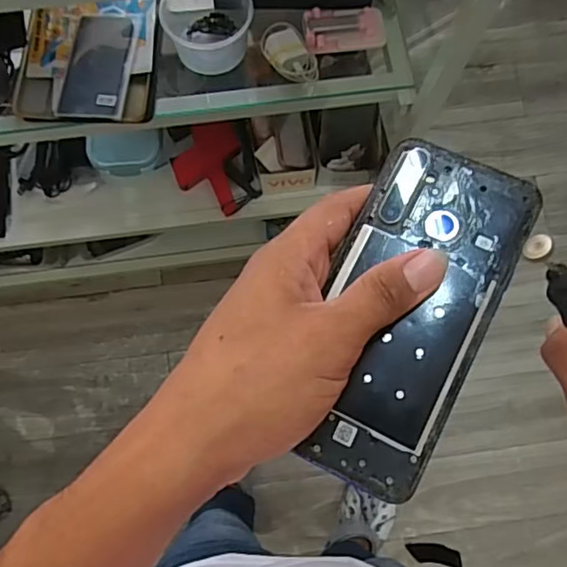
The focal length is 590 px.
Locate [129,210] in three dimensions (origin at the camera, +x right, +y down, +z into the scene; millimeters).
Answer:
(-274, -130, 1047)

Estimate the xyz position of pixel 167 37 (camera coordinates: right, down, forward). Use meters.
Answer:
(-0.157, -0.333, 0.796)

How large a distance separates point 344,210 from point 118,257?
3.635 feet

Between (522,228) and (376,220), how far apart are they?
0.066 meters

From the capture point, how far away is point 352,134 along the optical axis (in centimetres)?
98.3

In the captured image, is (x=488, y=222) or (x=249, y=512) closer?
(x=488, y=222)

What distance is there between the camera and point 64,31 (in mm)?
800

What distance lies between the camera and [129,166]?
1.028 metres

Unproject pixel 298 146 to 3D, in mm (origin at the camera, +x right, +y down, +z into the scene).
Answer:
(26, -230, 991)

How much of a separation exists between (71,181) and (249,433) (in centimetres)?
92.1

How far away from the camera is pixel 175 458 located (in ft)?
0.714

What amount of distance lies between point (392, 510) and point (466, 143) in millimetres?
868

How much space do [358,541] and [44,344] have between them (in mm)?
781

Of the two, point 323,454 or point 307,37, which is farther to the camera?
point 307,37

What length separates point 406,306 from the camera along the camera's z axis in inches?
9.76

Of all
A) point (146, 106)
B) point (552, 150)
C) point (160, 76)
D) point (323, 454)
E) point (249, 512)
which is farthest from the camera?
point (552, 150)

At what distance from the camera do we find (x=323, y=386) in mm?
224

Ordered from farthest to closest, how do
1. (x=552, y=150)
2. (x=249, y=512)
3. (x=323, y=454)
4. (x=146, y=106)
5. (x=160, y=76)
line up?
(x=552, y=150) → (x=249, y=512) → (x=160, y=76) → (x=146, y=106) → (x=323, y=454)

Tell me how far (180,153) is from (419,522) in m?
0.883

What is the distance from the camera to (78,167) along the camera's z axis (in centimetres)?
102.7

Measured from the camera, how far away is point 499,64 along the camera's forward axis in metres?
1.447

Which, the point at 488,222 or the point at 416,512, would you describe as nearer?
the point at 488,222

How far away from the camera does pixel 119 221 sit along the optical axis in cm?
104.9
